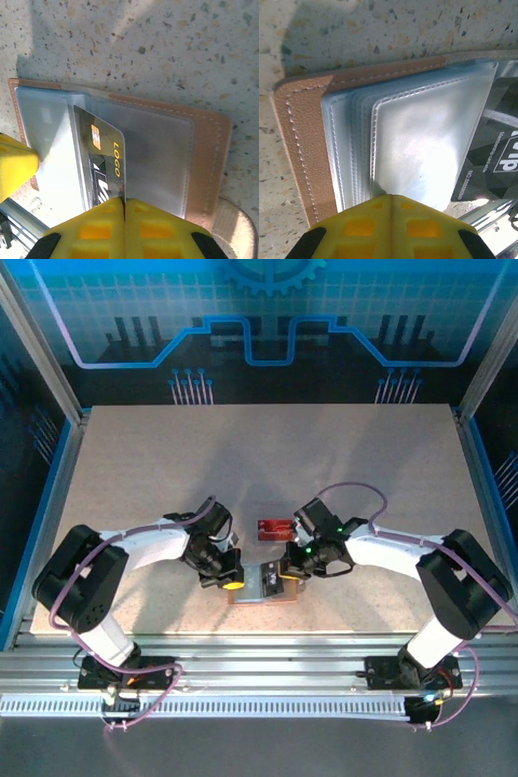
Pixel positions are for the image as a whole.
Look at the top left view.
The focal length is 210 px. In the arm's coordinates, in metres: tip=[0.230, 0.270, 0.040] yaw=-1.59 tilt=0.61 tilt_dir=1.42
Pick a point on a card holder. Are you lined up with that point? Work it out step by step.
Card holder: pixel (212, 145)
Going straight down, the gripper lands at: (156, 177)
Gap right in the picture ≈ 0.025 m
Gap up in the picture ≈ 0.026 m
Picture right, in the arm's axes = (cos(yaw), sin(yaw)) = (cos(-1.59), sin(-1.59)) = (-0.019, -1.000)
Picture up, in the arm's axes = (-sin(yaw), cos(yaw)) = (1.000, -0.019)
Move = gap right × picture right + gap up × picture up = 0.025 × (-0.019, -1.000) + 0.026 × (1.000, -0.019) = (0.026, -0.025) m
Goal = tip + move = (0.230, 0.270) + (0.026, -0.025) = (0.256, 0.245) m
Length of the move = √(0.026² + (-0.025)²) = 0.036 m
Lined up (within 0.02 m)? 0.036 ≥ 0.02, so no
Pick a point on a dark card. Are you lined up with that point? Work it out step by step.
Dark card: pixel (105, 151)
Going straight down, the gripper lands at: (156, 177)
Gap right in the picture ≈ -0.024 m
Gap up in the picture ≈ 0.016 m
Picture right, in the arm's axes = (cos(yaw), sin(yaw)) = (cos(-1.59), sin(-1.59)) = (-0.019, -1.000)
Picture up, in the arm's axes = (-sin(yaw), cos(yaw)) = (1.000, -0.019)
Move = gap right × picture right + gap up × picture up = -0.024 × (-0.019, -1.000) + 0.016 × (1.000, -0.019) = (0.016, 0.024) m
Goal = tip + move = (0.230, 0.270) + (0.016, 0.024) = (0.246, 0.294) m
Length of the move = √(0.016² + 0.024²) = 0.029 m
Lined up (within 0.02 m)? 0.029 ≥ 0.02, so no
